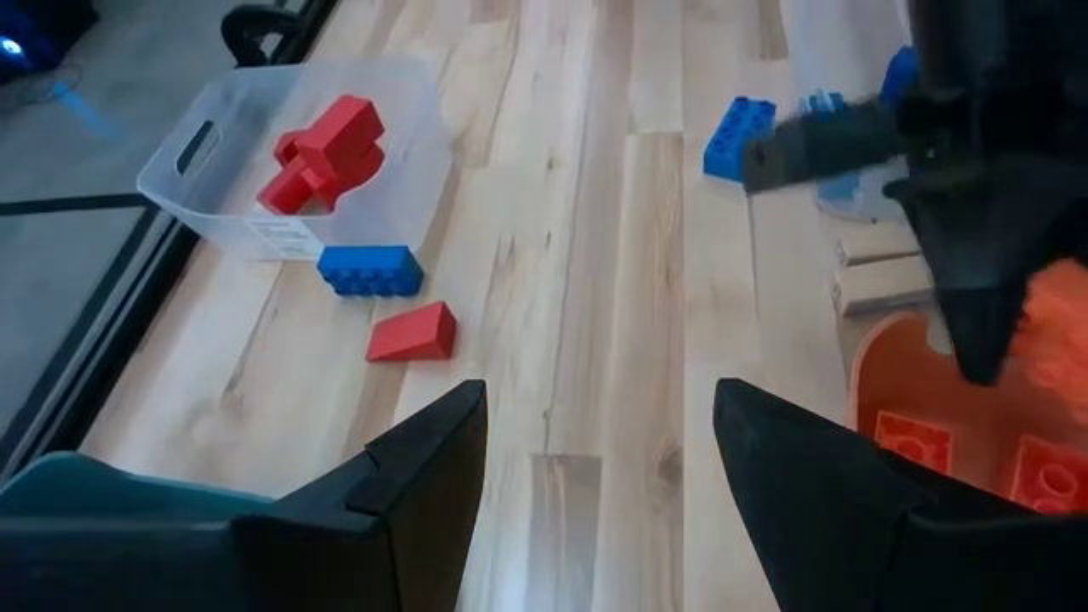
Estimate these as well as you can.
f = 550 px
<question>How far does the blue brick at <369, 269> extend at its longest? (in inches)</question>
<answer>2.8in or so.</answer>
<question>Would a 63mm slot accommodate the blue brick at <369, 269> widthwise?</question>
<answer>Yes</answer>
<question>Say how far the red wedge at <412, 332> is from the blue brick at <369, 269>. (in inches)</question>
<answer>Roughly 2.2in in a straight line.</answer>
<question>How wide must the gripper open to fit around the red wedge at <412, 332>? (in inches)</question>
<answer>That'd be about 1.3in.</answer>
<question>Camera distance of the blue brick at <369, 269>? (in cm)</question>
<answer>Somewhere near 37.1cm.</answer>
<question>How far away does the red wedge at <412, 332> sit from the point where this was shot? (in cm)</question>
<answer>It's roughly 35.3cm from the lens.</answer>
